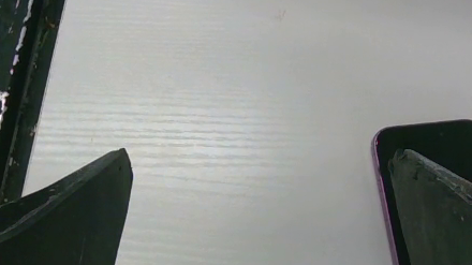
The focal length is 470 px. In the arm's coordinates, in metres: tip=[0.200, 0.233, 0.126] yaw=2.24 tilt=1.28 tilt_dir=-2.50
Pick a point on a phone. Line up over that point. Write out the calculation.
Phone: pixel (453, 141)
Where the gripper would land: (245, 218)
Offset right in the picture ≈ 0.122 m
Offset up in the picture ≈ 0.045 m
Picture right, in the arm's axes = (cos(yaw), sin(yaw)) = (cos(2.24), sin(2.24)) = (-0.620, 0.784)
Picture up, in the arm's axes = (-sin(yaw), cos(yaw)) = (-0.784, -0.620)
Move = offset right × picture right + offset up × picture up = 0.122 × (-0.620, 0.784) + 0.045 × (-0.784, -0.620) = (-0.111, 0.068) m
Target = tip + move = (0.200, 0.233) + (-0.111, 0.068) = (0.089, 0.301) m
Length of the move = √((-0.111)² + 0.068²) = 0.130 m
Already lined up (within 0.02 m)? 0.130 ≥ 0.02, so no
